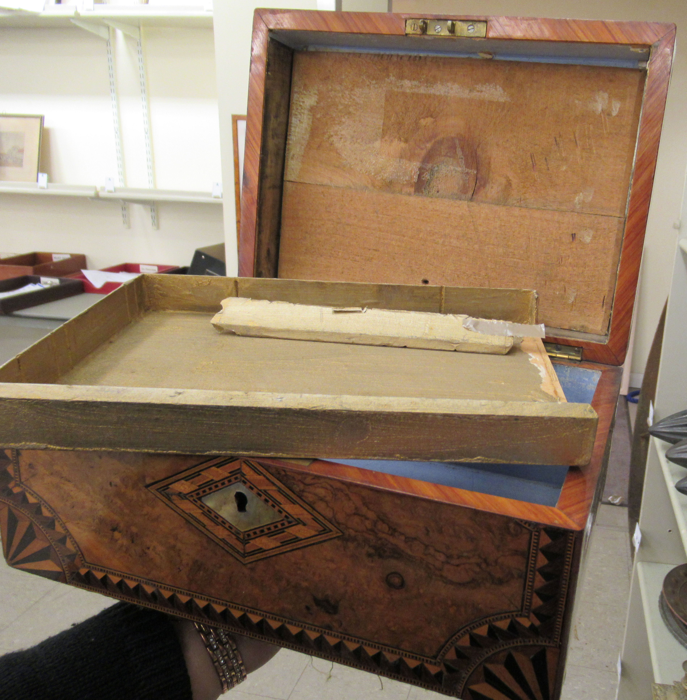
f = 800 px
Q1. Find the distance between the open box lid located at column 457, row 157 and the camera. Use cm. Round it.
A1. 50 cm

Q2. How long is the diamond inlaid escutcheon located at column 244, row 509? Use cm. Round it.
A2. 9 cm

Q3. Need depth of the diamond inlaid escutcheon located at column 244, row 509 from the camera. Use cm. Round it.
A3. 36 cm

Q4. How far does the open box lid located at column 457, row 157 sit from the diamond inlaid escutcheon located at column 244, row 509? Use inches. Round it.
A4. 10 in

